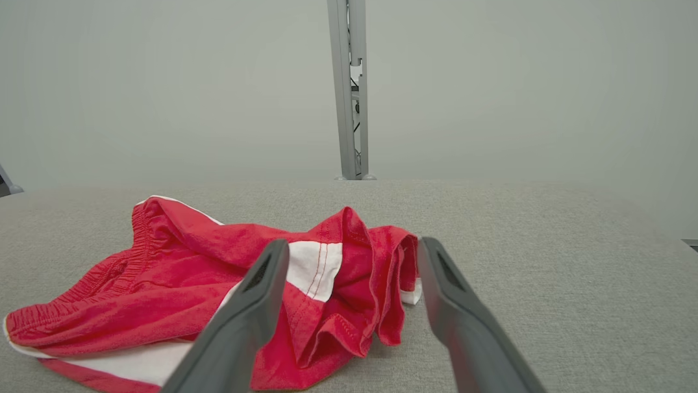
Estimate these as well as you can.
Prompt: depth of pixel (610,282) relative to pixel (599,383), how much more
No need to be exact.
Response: Approx. 3 in

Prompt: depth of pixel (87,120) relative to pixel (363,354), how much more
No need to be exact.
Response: Approx. 24 in

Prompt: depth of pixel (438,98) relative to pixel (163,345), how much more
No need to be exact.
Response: Approx. 19 in

